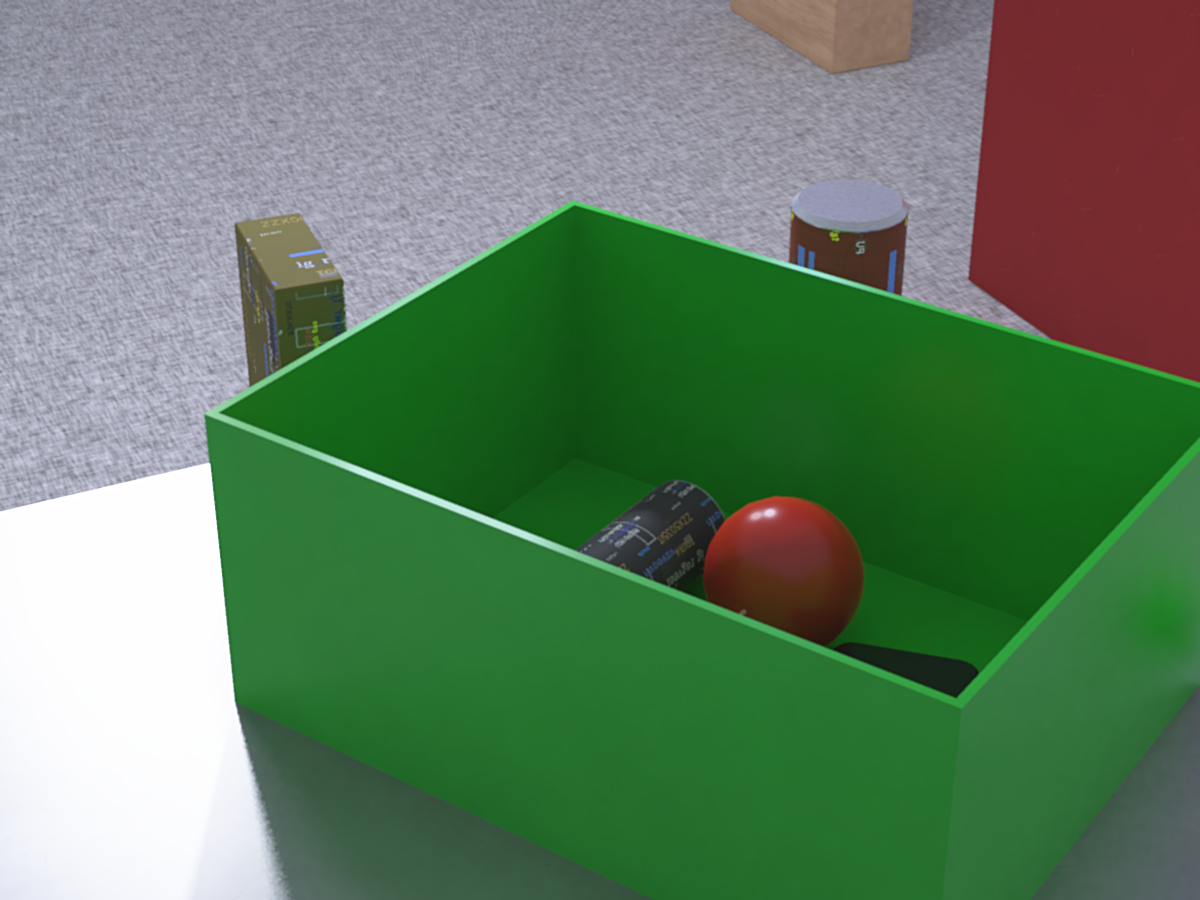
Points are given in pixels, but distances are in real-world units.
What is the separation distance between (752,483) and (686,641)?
1.151ft

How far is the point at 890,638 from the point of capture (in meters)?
1.187

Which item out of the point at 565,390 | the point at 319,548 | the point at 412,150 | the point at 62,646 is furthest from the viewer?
the point at 412,150

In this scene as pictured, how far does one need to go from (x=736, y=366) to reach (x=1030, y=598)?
206mm

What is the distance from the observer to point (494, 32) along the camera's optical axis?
4.505 meters

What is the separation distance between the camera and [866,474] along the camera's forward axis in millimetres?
1223

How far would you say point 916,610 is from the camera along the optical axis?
3.967 feet

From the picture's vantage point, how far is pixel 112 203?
3787 mm

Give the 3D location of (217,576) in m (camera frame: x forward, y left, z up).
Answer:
(1.243, 0.213, -0.071)

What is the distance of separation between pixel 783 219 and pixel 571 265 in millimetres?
2488

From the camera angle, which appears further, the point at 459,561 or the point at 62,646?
the point at 62,646

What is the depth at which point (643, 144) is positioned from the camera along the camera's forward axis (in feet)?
13.146

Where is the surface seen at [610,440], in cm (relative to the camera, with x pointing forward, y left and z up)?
(132.5, -0.6, 0.6)

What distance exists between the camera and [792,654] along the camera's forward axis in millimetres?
900

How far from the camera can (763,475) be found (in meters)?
1.267

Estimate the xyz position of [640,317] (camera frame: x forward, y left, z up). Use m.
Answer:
(1.270, -0.023, 0.076)

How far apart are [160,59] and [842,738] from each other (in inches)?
146.01

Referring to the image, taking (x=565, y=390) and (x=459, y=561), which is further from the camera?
(x=565, y=390)

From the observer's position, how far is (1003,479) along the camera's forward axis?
1170mm

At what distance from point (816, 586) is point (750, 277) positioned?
7.36 inches

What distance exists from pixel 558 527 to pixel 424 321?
169 mm

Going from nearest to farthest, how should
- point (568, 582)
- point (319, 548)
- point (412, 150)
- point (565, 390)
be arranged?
point (568, 582) → point (319, 548) → point (565, 390) → point (412, 150)

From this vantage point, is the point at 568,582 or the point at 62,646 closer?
the point at 568,582
